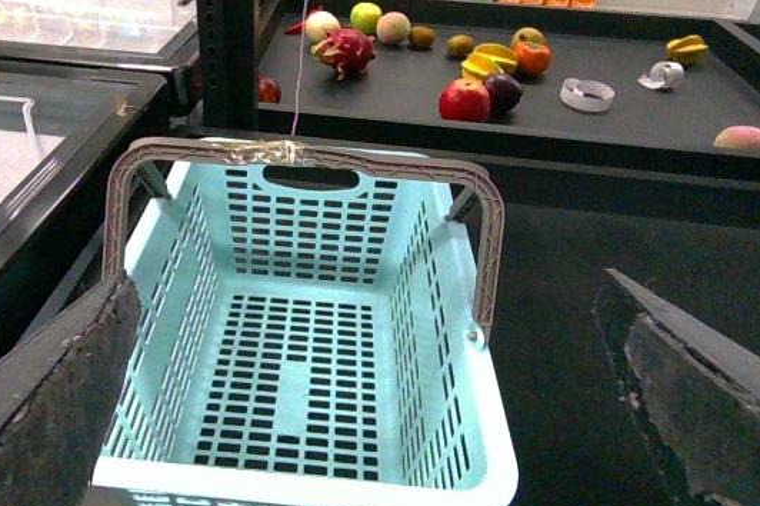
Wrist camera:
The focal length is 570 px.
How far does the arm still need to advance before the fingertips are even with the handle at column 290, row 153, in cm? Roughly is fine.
That'd be 28 cm.
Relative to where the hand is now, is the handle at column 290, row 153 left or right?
Pretty sure it's left.
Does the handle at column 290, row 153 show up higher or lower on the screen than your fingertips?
In the camera image, the handle at column 290, row 153 appears higher than the fingertips.
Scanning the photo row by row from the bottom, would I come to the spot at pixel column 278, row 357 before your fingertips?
Yes.
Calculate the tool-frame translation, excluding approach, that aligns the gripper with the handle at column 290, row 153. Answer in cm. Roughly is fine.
Move 2 cm left and 12 cm down.
